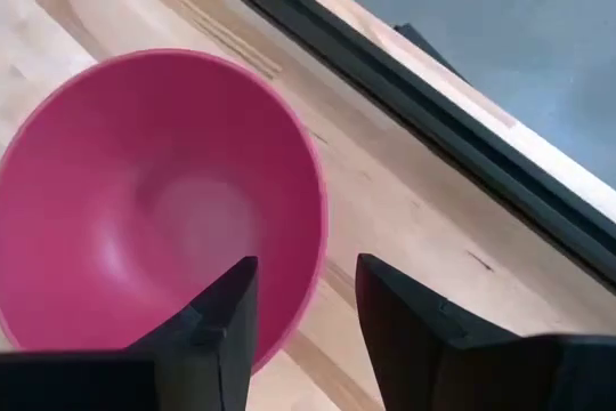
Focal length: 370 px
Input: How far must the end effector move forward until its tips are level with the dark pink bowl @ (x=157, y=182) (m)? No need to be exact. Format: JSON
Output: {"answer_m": 0.11}
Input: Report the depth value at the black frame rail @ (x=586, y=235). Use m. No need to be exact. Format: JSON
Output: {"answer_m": 0.18}
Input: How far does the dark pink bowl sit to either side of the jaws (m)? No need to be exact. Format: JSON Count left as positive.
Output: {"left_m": 0.07}
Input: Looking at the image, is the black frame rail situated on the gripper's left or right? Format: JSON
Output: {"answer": "right"}
